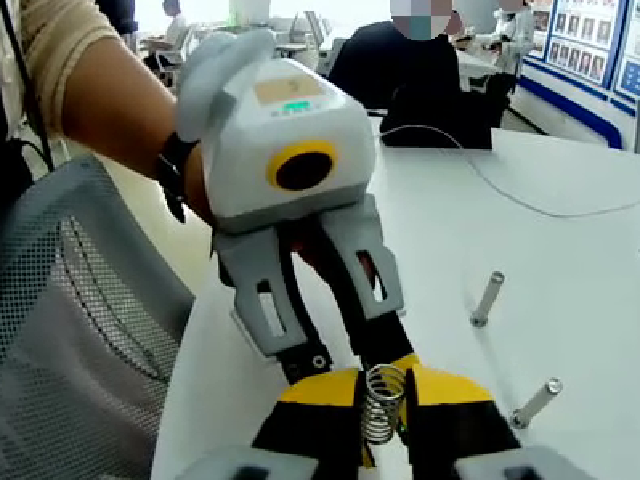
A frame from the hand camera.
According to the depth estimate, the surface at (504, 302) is 29 centimeters from the camera.
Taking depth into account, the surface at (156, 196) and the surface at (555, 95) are 363 centimeters apart.
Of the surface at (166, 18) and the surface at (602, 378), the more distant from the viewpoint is the surface at (166, 18).
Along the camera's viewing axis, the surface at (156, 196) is 190 centimeters out.
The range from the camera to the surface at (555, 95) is 257 centimeters.
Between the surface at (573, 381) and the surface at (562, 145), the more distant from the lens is the surface at (562, 145).
